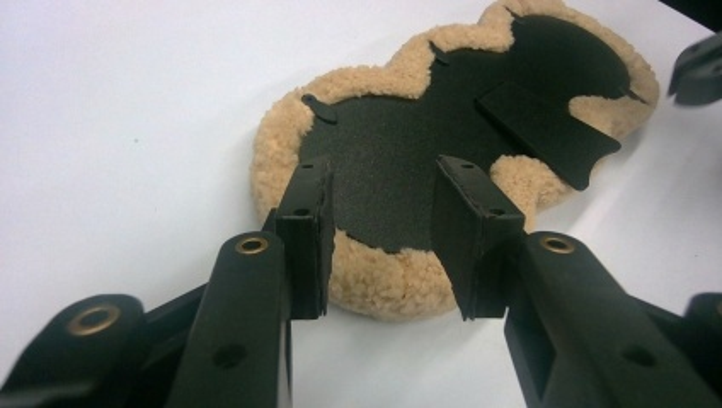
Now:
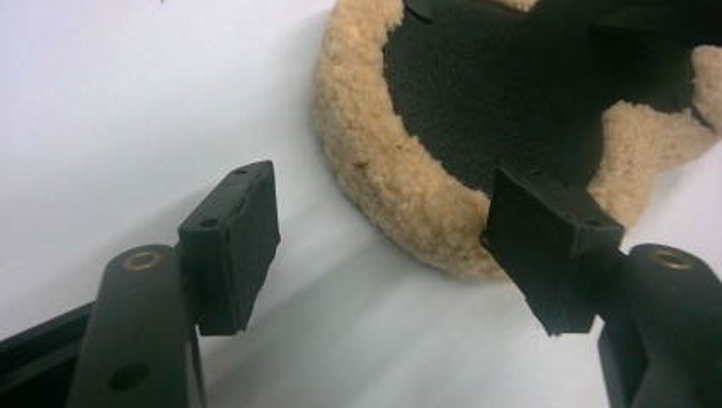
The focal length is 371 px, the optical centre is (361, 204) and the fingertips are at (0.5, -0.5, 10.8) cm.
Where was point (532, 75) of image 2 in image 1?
[426, 148]
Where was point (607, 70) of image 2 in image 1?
[489, 132]
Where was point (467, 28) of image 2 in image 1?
[368, 121]
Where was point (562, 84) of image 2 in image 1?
[452, 150]
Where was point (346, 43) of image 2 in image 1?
[267, 153]
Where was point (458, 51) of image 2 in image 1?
[362, 141]
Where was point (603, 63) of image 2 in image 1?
[486, 127]
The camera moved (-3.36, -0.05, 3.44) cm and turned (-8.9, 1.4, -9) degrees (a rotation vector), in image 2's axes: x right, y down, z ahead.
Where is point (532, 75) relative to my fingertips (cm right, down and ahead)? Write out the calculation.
Match in image 1: (426, 148)
Lens distortion: small
With the camera's turn undone = (426, 148) rotated by (8.9, -1.4, 9) degrees = (432, 98)
Parallax in x = 432 - 532 = -100 px
Pixels from centre = 432 - 361 = 71 px
Depth = (focal length * move right - pixels from centre * move ahead) / parallax = (371 * (-3.36) - 71 * 3.44) / (-100) = (-1246.56 - 244.24) / (-100) = -1490.8 / (-100) = 14.9 cm
Right of the camera = (x - centre x) * depth / focal length = (532 - 361) * 14.9 / 371 = 6.9 cm
Down from the camera = (y - centre y) * depth / focal length = (75 - 204) * 14.9 / 371 = -5.2 cm
Offset = (right, down, depth) - fingertips = (6.9, -5.2, 14.9) - (0.5, -0.5, 10.8) = (6.4, -4.7, 4.1) cm
Would the fingertips close on that exact spot? no
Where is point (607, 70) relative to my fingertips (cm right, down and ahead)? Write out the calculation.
Match in image 1: (489, 132)
Lens distortion: small
With the camera's turn undone = (489, 132) rotated by (8.9, -1.4, 9) degrees = (498, 92)
Parallax in x = 498 - 607 = -109 px
Pixels from centre = 498 - 361 = 137 px
Depth = (focal length * move right - pixels from centre * move ahead) / parallax = (371 * (-3.36) - 137 * 3.44) / (-109) = (-1246.56 - 471.28) / (-109) = -1717.84 / (-109) = 15.8 cm
Right of the camera ~ 10.6 cm
Down from the camera ~ -5.8 cm
Offset = (right, down, depth) - fingertips = (10.6, -5.8, 15.8) - (0.5, -0.5, 10.8) = (10.1, -5.3, 5.0) cm
Would the fingertips close on that exact spot? no
